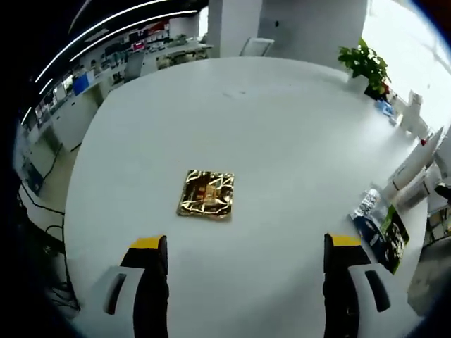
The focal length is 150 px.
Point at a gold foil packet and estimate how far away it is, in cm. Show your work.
Location: (206, 195)
Endpoints: (182, 192), (233, 197)
Size in pixels = √((233 - 182)² + (197 - 192)²) = 51 px
Real size ≈ 6.3 cm
Depth = focal length × real size / size in pixels = 150 × 6.3 / 51 = 18.5 cm
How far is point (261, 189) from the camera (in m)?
0.183
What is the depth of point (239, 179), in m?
0.189
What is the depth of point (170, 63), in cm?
272.9
